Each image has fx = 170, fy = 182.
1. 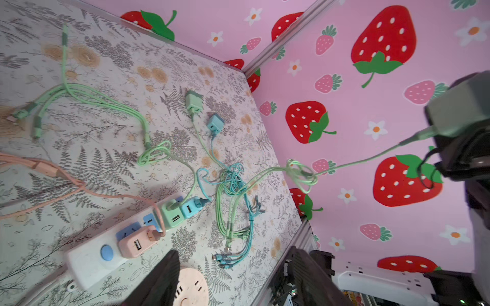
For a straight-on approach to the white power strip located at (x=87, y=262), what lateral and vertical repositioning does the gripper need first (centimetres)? 19.3 to the left, 12.2 down
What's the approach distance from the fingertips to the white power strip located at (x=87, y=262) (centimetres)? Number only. 8.4
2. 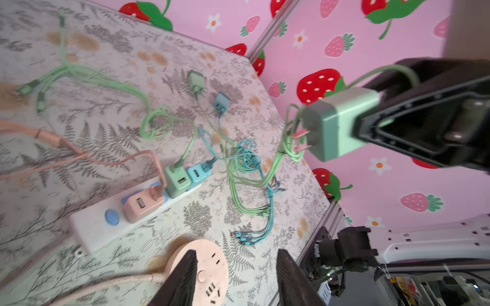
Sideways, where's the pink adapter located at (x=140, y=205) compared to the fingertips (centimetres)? 11.8 to the left
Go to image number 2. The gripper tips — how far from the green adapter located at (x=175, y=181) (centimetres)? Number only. 18.2
